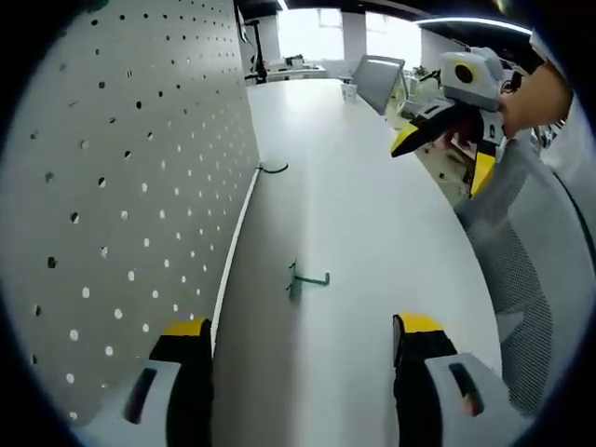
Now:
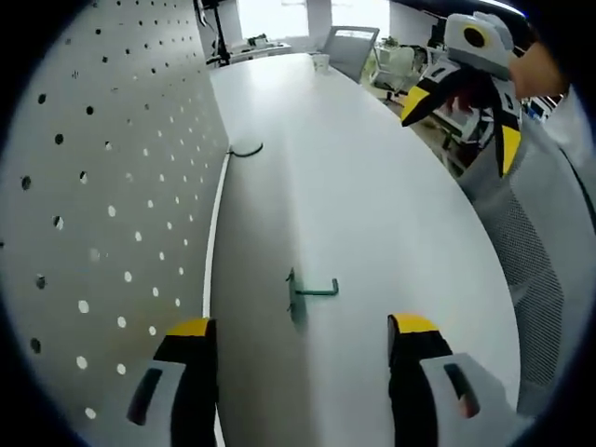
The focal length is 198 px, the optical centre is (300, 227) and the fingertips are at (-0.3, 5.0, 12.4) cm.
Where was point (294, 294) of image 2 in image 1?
[294, 278]
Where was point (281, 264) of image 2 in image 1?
[288, 256]
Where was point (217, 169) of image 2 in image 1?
[247, 181]
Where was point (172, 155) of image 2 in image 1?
[202, 155]
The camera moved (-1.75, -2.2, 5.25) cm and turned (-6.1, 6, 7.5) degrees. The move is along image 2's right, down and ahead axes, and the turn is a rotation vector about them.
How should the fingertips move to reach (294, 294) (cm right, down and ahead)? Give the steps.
In image 1: (294, 278)
Lens distortion: small
Corrected for the turn = (294, 278) rotated by (6.1, -6, -7.5) degrees = (279, 258)
Disparity in y = 258 - 294 = -36 px
Pixels from centre = 258 - 227 = 31 px
Depth = (focal length · move down - pixels from centre · move ahead) / disparity = (198 · (-2.2) - 31 · 5.25) / (-36) = (-435.6 - 162.75) / (-36) = -598.35 / (-36) = 16.6 cm
Right of the camera ≈ -0.5 cm
Down from the camera ≈ 5.9 cm
From the fingertips = (right, down, depth) - fingertips = (-0.5, 5.9, 16.6) - (-0.3, 5.0, 12.4) = (-0.2, 0.9, 4.2) cm
If I closed now, would that point be between the fingertips? no
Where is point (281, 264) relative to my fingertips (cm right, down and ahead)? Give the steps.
In image 1: (288, 256)
Lens distortion: small
Corrected for the turn = (288, 256) rotated by (6.1, -6, -7.5) degrees = (270, 238)
Disparity in y = 238 - 264 = -26 px
Pixels from centre = 238 - 227 = 11 px
Depth = (focal length · move down - pixels from centre · move ahead) / disparity = (198 · (-2.2) - 11 · 5.25) / (-26) = (-435.6 - 57.75) / (-26) = -493.35 / (-26) = 19.0 cm
Right of the camera = (x - centre x) · depth / focal length = (281 - 300) · 19.0 / 198 = -1.8 cm
Down from the camera = (y - centre y) · depth / focal length = (264 - 227) · 19.0 / 198 = 3.6 cm
From the fingertips = (right, down, depth) - fingertips = (-1.8, 3.6, 19.0) - (-0.3, 5.0, 12.4) = (-1.5, -1.4, 6.6) cm
If I closed now, would that point be between the fingertips? no
